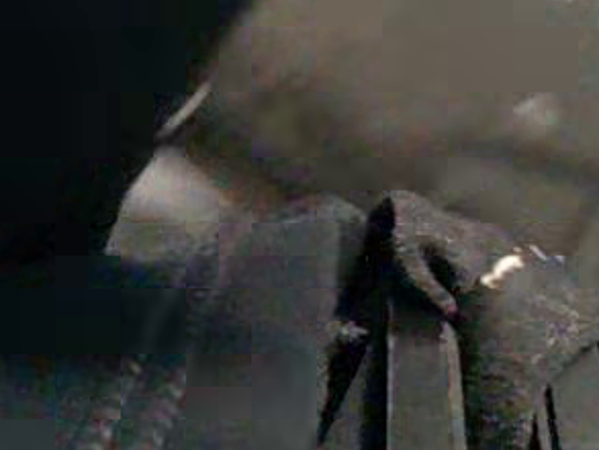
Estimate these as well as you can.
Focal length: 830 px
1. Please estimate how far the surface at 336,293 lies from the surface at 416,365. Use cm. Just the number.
1
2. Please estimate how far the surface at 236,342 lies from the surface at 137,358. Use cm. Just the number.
1
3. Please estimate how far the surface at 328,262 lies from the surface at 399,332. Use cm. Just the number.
1
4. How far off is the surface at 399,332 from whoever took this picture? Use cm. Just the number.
8
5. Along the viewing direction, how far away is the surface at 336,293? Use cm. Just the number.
8
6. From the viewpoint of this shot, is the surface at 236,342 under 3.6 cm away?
no
